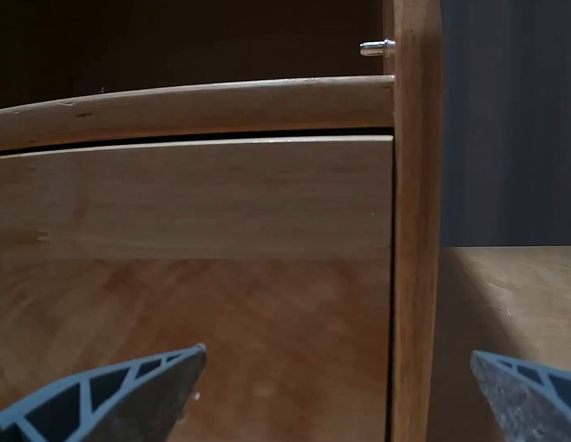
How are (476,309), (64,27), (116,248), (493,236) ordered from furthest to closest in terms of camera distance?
(493,236) → (64,27) → (476,309) → (116,248)

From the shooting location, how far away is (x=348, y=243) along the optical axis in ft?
0.41

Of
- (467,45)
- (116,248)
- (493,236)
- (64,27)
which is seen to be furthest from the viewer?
(493,236)

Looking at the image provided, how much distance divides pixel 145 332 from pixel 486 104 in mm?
945

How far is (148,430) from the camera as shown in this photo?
0.269ft

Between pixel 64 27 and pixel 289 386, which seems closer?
pixel 289 386

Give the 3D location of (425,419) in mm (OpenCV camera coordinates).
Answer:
(52, 75, 138)

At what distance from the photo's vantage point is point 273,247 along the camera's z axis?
129 mm

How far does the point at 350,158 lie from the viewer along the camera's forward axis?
0.385ft

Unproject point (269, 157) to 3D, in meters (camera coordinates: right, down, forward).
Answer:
(-0.005, -0.019, 0.121)

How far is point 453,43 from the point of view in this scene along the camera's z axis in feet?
2.81

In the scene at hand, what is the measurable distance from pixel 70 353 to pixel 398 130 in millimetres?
148

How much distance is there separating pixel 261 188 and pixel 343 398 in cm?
8.3

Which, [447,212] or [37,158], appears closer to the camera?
[37,158]

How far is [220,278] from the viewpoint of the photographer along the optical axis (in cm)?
13.5

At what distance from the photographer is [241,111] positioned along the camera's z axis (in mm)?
122

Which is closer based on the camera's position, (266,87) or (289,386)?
(266,87)

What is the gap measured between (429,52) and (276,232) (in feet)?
0.23

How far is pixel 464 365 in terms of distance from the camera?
9.59 inches

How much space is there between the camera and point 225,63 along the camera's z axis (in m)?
0.37

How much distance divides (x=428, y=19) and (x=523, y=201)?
3.164 feet

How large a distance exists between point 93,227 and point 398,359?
114mm

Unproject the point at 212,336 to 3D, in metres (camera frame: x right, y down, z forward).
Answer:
(-0.027, 0.041, 0.142)
